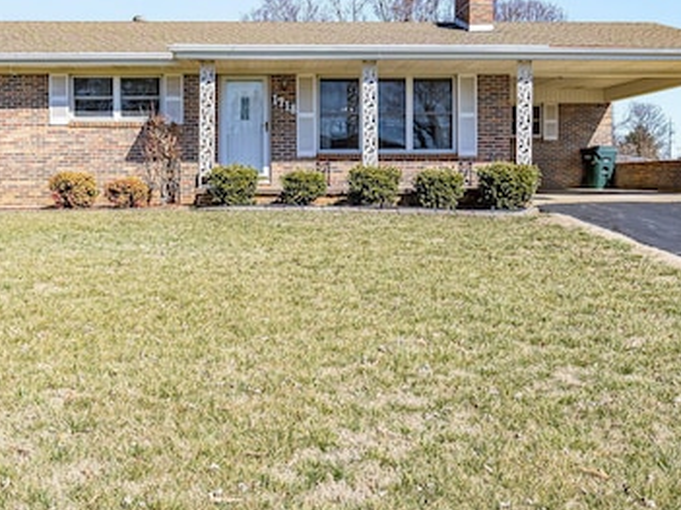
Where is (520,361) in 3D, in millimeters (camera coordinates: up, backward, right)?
(-670, -4734, 1140)

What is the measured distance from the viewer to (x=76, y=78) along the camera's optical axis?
13.3m

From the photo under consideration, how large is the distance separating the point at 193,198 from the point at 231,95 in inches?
91.9

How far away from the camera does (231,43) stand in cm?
1307

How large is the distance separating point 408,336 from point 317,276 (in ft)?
6.39

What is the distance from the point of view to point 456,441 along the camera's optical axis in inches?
140

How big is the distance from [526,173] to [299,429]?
9.47 m

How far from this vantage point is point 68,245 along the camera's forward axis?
8.17 metres

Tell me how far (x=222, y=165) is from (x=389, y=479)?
10.5 m

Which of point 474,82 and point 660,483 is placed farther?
point 474,82

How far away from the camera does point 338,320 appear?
547cm

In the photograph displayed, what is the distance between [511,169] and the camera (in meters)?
12.1

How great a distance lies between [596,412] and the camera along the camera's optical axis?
4.00 meters

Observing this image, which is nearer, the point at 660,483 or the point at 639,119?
the point at 660,483

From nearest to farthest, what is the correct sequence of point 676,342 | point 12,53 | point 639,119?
point 676,342
point 12,53
point 639,119

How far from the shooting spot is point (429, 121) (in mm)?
14613

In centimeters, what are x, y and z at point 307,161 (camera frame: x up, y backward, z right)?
(188, -1403, -67)

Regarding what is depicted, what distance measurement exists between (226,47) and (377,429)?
968 centimetres

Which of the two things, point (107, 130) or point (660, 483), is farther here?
point (107, 130)

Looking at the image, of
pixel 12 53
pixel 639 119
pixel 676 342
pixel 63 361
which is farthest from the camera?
pixel 639 119

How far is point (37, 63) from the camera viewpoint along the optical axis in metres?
12.6

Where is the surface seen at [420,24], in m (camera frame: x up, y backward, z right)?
(5.41, -16.38, 1.85)

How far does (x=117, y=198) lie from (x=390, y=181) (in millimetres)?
5021
